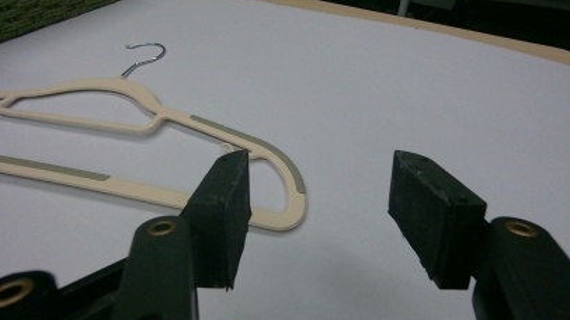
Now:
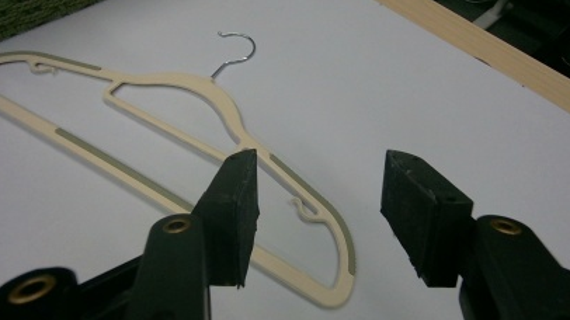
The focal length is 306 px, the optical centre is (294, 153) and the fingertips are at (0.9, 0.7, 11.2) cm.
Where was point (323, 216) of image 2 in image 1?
[259, 153]
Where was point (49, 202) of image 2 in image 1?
out of view
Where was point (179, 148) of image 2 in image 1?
[86, 134]
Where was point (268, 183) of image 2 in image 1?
[190, 140]
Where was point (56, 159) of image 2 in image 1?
out of view
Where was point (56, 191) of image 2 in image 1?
out of view
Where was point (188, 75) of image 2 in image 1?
[95, 78]
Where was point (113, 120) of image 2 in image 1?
[7, 129]
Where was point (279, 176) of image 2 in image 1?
[204, 131]
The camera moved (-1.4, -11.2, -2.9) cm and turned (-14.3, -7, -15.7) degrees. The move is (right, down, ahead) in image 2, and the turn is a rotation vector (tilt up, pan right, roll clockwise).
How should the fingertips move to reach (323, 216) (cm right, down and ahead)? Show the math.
Same point in image 1: (259, 153)
Lens distortion: small
With the camera's turn undone = (259, 153) rotated by (14.3, 7, 15.7) degrees = (308, 71)
Parallax in y = 71 − 216 = -145 px
Pixels from centre = 71 − 153 = -82 px
Depth = (focal length × move down − pixels from centre × move ahead) / parallax = (306 × (-11.2) − (-82) × (-2.9)) / (-145) = (-3427.2 − 237.8) / (-145) = -3665 / (-145) = 25.3 cm
Right of the camera = (x − centre x) × depth / focal length = (323 − 294) × 25.3 / 306 = 2.4 cm
Down from the camera = (y − centre y) × depth / focal length = (216 − 153) × 25.3 / 306 = 5.2 cm
Offset = (right, down, depth) − fingertips = (2.4, 5.2, 25.3) − (0.9, 0.7, 11.2) = (1.5, 4.5, 14.1) cm
Would the fingertips close on that exact spot? no
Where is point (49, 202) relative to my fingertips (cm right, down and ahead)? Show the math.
Same point in image 1: out of view, so can't triangulate
Depth by eye ≈ 24.3 cm
Right of the camera = (x − centre x) × depth / focal length = (49 − 294) × 24.3 / 306 = -19.5 cm
Down from the camera = (y − centre y) × depth / focal length = (202 − 153) × 24.3 / 306 = 3.9 cm
Offset = (right, down, depth) − fingertips = (-19.5, 3.9, 24.3) − (0.9, 0.7, 11.2) = (-20.4, 3.2, 13.1) cm
Would the fingertips close on that exact spot? no
